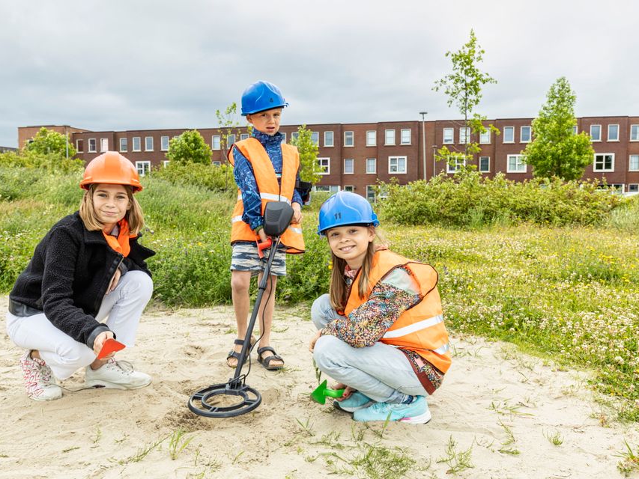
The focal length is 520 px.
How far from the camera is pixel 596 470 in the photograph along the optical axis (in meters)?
2.30

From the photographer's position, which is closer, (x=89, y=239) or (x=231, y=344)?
(x=89, y=239)

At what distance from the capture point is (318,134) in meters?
47.3

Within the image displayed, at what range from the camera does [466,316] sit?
4.68 meters

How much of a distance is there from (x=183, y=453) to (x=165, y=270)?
12.3 ft

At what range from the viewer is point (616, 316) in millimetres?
4378

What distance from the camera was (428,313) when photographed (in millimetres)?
2680

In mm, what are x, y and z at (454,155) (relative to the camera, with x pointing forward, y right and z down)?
(15782, 4128, -2580)

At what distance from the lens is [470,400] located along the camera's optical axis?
3116 millimetres

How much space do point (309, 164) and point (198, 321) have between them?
2957 centimetres

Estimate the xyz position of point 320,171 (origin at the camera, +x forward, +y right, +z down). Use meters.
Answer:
(37.44, 0.06, -4.97)

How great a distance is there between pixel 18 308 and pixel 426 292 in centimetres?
228

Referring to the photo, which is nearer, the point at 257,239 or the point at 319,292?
the point at 257,239

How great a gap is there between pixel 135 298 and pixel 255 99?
1499 millimetres

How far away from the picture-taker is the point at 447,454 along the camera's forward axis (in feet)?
7.93

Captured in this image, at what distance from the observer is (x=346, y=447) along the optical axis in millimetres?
2484

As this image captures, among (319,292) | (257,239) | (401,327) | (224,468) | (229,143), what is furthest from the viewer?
(229,143)

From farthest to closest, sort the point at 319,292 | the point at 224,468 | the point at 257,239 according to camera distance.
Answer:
the point at 319,292 > the point at 257,239 > the point at 224,468

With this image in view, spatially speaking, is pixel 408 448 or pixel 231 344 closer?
pixel 408 448

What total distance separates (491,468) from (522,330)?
2297 mm

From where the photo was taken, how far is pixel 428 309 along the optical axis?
2.68m

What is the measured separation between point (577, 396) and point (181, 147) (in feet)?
133

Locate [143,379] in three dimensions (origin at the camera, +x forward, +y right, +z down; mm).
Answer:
(3233, -1101, 878)
